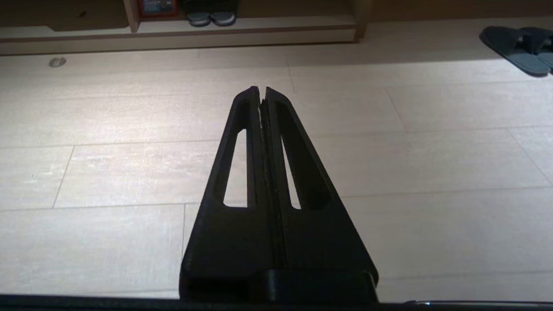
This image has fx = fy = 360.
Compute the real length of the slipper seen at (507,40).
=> Roughly 24.6 cm.
